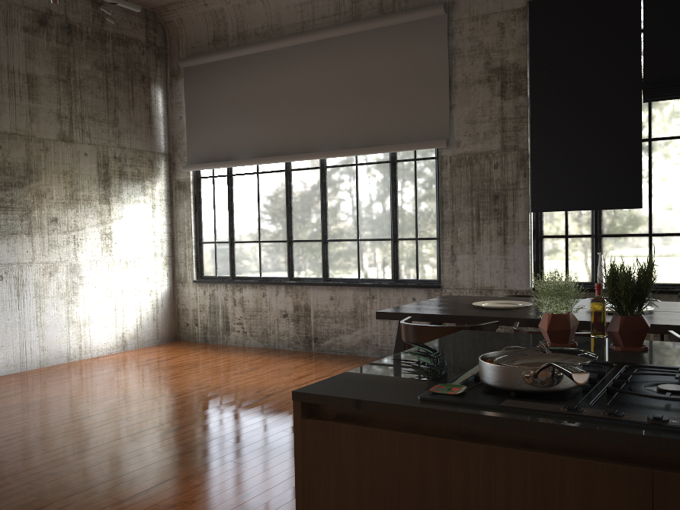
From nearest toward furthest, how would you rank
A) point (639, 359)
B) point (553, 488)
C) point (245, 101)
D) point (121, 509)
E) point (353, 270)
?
point (553, 488) < point (639, 359) < point (121, 509) < point (353, 270) < point (245, 101)

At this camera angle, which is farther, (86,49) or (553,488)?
(86,49)

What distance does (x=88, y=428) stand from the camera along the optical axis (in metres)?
6.04

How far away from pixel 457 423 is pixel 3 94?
8631 millimetres

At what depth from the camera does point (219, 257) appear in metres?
10.7

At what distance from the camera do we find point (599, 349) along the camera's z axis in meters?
2.33

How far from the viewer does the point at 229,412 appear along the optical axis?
6.47 metres

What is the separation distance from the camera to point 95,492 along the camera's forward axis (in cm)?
450

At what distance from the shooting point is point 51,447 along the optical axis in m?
5.49

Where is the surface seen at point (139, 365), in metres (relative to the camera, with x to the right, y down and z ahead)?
(-2.66, 1.47, 8.98)

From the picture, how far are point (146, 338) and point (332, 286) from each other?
321cm

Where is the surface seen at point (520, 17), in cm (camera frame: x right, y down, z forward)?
(212, -279, 795)

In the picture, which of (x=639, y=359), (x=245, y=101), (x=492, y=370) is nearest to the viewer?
(x=492, y=370)

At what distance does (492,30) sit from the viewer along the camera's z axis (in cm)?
813

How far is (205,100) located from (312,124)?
81.3 inches

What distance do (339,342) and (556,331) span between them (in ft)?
23.5

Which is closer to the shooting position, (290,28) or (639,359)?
(639,359)

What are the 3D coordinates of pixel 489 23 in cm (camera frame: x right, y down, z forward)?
(180, -279, 815)

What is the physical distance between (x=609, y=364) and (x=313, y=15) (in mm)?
8351

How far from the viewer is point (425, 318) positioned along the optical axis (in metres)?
5.64

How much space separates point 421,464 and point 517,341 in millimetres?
1040

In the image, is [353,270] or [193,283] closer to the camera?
[353,270]

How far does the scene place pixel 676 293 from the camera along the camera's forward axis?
23.4ft
